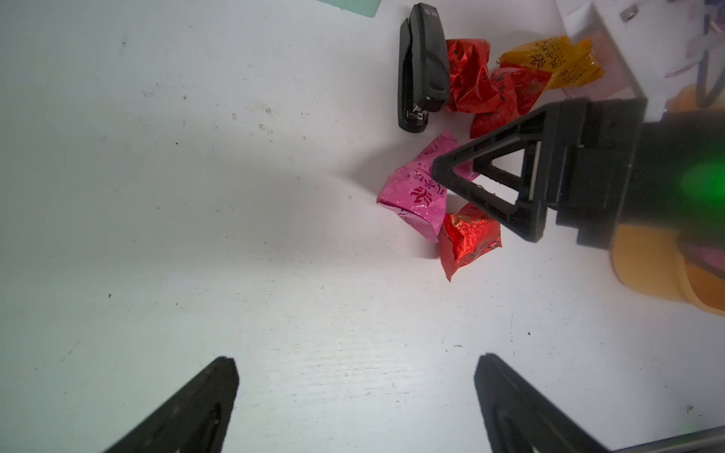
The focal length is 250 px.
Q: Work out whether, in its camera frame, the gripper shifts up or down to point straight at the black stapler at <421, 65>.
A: up
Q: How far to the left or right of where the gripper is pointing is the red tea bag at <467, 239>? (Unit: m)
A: 0.090 right
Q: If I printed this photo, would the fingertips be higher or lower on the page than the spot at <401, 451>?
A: higher
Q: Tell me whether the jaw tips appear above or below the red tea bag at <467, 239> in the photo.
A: below
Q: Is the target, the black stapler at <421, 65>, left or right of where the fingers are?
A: right
